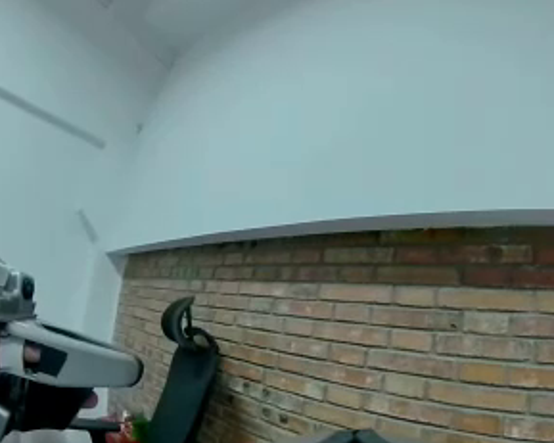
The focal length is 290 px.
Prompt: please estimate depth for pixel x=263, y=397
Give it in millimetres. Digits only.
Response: 860

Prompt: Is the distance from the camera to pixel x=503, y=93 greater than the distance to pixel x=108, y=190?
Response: No

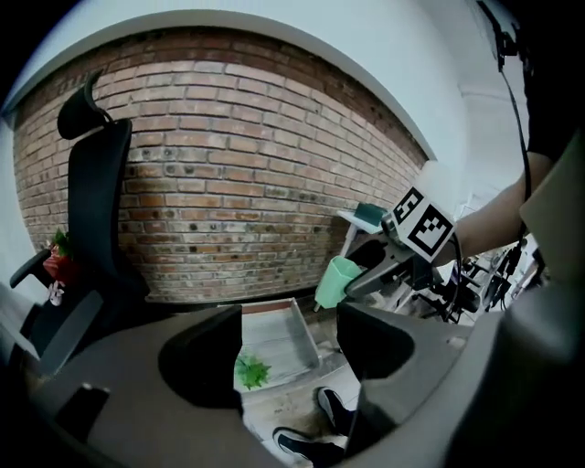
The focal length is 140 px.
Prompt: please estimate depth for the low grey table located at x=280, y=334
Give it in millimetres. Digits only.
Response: 487

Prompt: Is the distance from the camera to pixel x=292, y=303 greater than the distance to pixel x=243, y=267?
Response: No

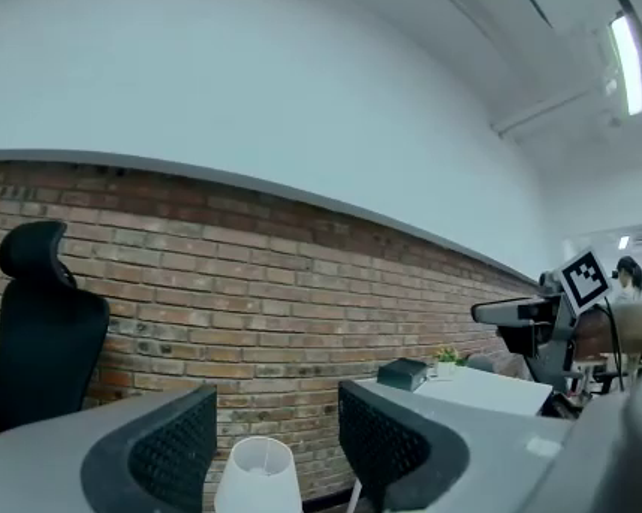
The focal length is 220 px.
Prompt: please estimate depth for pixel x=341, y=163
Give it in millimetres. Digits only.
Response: 864

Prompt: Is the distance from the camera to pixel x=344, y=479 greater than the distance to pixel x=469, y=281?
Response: No

